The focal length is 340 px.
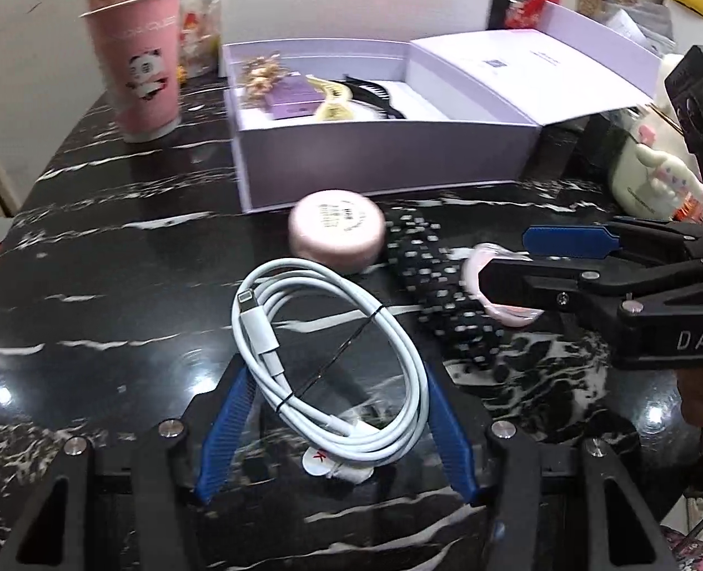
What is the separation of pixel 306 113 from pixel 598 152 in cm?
32.4

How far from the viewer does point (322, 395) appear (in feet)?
0.46

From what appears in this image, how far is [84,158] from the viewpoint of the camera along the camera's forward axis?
225 mm

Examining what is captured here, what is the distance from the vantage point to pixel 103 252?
0.17 m

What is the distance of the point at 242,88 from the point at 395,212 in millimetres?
204

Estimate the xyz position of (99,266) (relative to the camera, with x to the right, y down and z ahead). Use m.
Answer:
(-0.149, -0.010, 0.161)

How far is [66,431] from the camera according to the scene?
0.343 ft

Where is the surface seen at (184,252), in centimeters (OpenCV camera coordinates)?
(-9.4, -1.8, 17.5)

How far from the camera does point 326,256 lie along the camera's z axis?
16.5 cm

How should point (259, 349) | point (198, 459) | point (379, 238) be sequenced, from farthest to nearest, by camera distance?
point (379, 238)
point (259, 349)
point (198, 459)

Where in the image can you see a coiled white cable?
(329, 353)

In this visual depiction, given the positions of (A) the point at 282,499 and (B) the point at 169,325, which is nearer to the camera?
(A) the point at 282,499

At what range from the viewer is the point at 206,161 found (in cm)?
22.9

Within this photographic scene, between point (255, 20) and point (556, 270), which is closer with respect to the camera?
point (556, 270)

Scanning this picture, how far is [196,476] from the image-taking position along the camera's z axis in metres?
0.06

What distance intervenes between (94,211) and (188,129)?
121 millimetres

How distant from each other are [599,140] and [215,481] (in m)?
0.43

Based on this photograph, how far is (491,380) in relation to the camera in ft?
0.50
